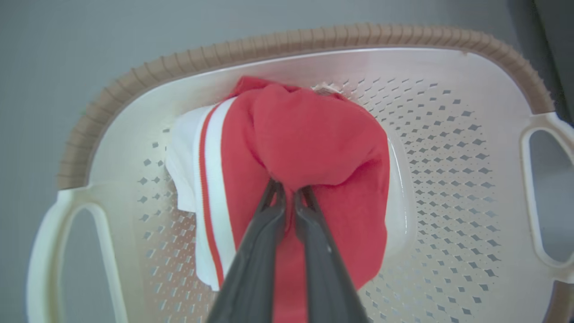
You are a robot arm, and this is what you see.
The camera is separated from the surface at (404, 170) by 27.6 centimeters.
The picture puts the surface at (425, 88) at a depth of 20.2 centimeters.
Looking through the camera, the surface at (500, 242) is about 17.8 centimeters away.
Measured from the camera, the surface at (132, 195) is 14.7 centimeters away.
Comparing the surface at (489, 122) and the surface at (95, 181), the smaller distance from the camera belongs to the surface at (95, 181).
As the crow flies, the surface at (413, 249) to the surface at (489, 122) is 15.5 centimeters.
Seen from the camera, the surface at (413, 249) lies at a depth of 25.3 centimeters.
